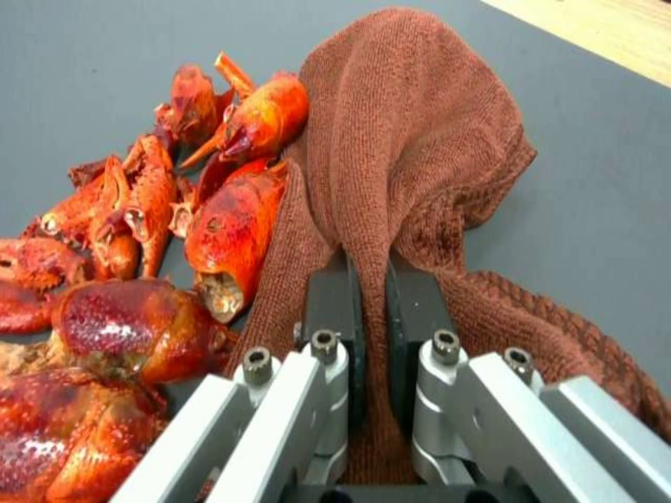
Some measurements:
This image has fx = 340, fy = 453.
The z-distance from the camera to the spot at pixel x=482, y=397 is 0.070 metres.
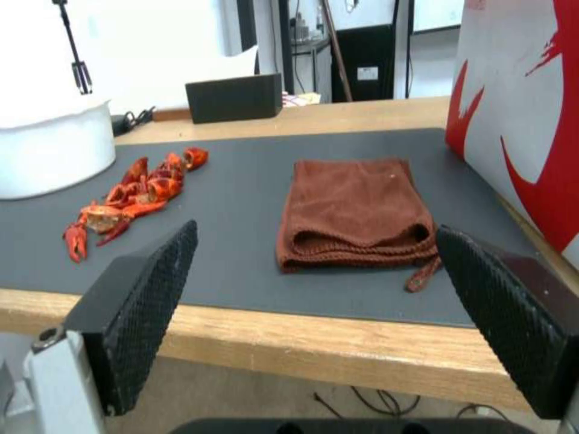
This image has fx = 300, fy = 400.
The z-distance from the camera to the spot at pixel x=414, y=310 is 0.194 metres.
